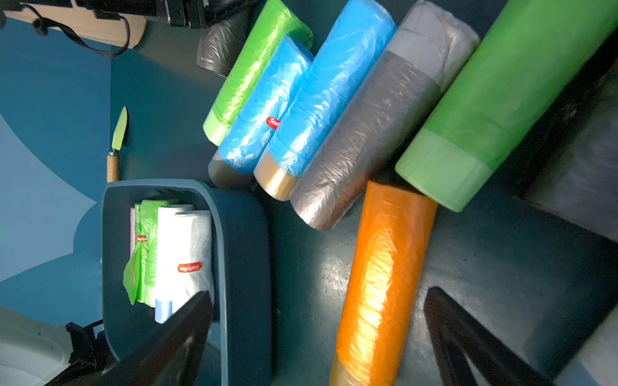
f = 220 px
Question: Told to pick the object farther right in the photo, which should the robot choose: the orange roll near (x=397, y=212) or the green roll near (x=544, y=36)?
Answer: the green roll

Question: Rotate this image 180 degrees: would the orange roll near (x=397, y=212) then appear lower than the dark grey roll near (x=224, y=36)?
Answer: no

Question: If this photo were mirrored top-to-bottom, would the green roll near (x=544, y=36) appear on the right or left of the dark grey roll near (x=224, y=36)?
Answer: right

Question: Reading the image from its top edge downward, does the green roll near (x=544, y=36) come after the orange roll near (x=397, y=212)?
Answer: no

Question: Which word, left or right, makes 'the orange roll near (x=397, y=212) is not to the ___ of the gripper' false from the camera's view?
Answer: right

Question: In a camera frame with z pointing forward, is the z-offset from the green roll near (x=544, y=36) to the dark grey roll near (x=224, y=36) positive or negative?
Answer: positive

